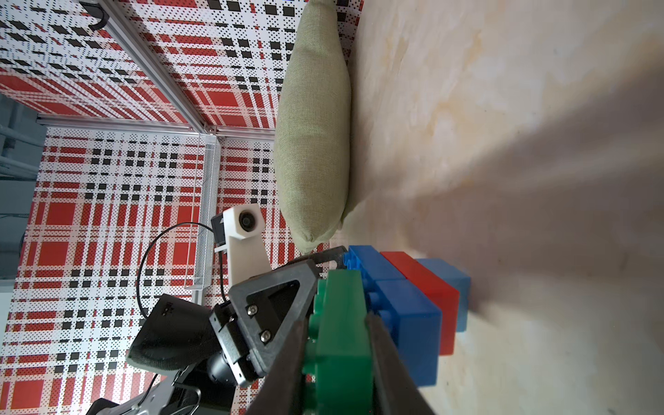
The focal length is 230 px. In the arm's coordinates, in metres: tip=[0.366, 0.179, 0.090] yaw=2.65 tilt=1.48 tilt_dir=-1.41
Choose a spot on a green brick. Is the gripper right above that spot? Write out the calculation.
Green brick: at (341, 351)
Spot straight below the gripper: (517, 337)
Error right in the picture ~ 0.028 m (measured parallel to the ground, though from here the point appears left of the landing spot)
Error up in the picture ~ -0.003 m
Picture right, in the arm's axes = (cos(yaw), sin(yaw)) = (cos(2.65), sin(2.65)) = (-0.882, 0.472)
Picture up, in the arm's axes = (-sin(yaw), cos(yaw)) = (-0.472, -0.882)
Move = error right * picture right + error up * picture up = 0.028 * (-0.882, 0.472) + (-0.003) * (-0.472, -0.882) = (-0.023, 0.016) m
Goal = tip + move = (0.366, 0.179) + (-0.023, 0.016) = (0.343, 0.195) m
Length of the move = sqrt((-0.023)**2 + 0.016**2) = 0.028 m
Lined up (within 0.02 m)? 0.028 >= 0.02, so no
